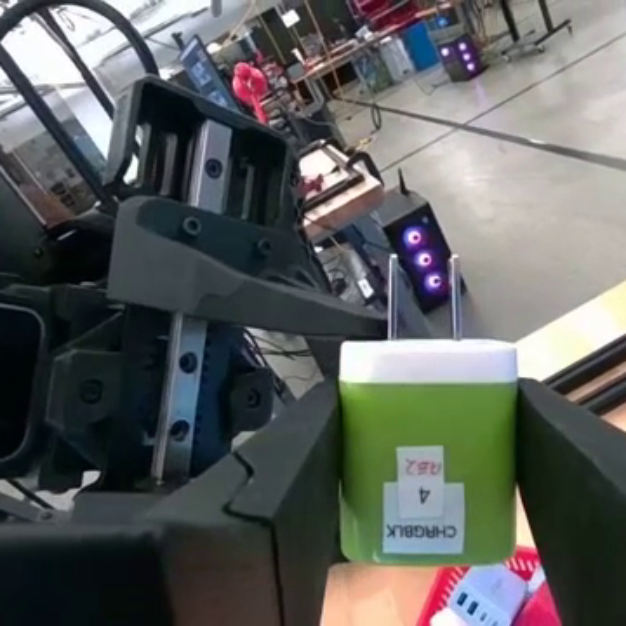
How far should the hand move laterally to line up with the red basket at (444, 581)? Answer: right: 4.5 centimeters
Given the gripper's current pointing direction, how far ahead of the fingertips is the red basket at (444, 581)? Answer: 26.9 centimeters
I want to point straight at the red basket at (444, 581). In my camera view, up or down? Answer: down
